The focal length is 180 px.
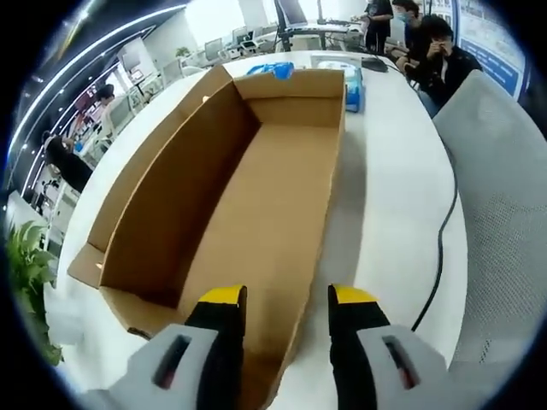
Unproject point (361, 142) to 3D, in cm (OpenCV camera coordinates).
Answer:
(10.3, -8.7, 21.4)

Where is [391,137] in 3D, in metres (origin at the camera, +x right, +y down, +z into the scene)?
(0.152, -0.100, 0.211)

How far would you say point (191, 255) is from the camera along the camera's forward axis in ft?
0.567

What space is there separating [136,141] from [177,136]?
0.462 metres

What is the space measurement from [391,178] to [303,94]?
0.148 metres

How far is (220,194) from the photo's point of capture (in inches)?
8.16

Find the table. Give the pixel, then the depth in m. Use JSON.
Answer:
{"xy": [393, 196], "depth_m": 0.168}

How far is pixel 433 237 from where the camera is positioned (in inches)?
5.41

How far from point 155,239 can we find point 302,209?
14.8 cm

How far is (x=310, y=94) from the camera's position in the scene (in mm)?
193

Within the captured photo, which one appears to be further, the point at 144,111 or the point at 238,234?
the point at 144,111

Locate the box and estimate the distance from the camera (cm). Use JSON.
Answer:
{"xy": [248, 188], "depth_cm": 20.4}

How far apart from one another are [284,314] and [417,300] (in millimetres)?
122

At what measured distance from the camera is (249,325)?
0.431ft

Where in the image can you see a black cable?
(440, 248)

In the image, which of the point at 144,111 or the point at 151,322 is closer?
the point at 151,322

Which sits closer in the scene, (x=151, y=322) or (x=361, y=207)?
(x=151, y=322)

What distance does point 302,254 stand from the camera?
0.514 ft

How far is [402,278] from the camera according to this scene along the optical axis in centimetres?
12.8

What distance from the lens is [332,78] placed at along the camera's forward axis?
162mm
